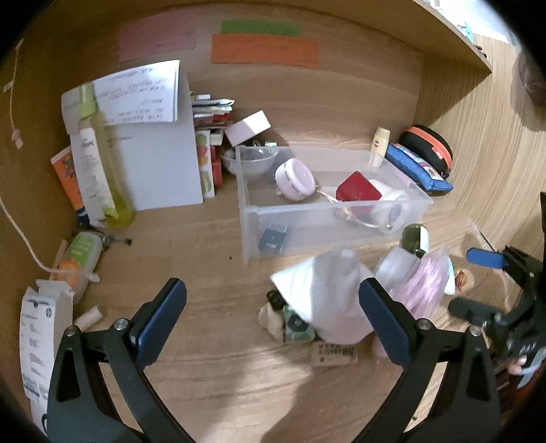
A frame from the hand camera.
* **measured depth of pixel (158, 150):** 0.247 m
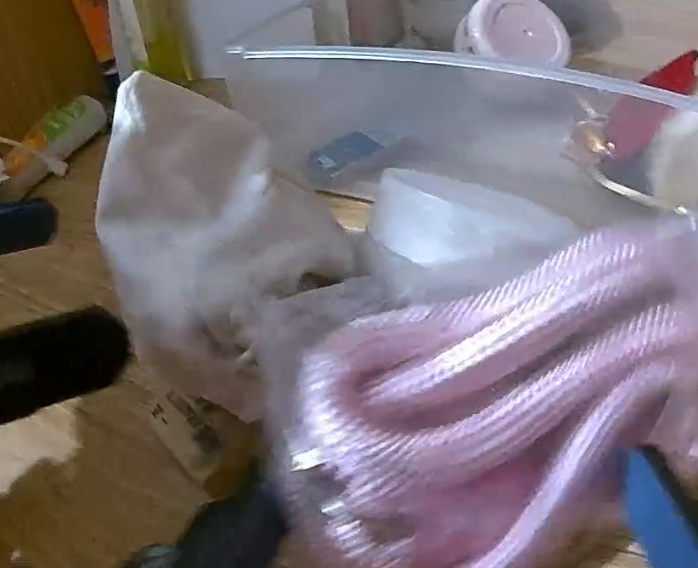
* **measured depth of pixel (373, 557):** 0.092 m
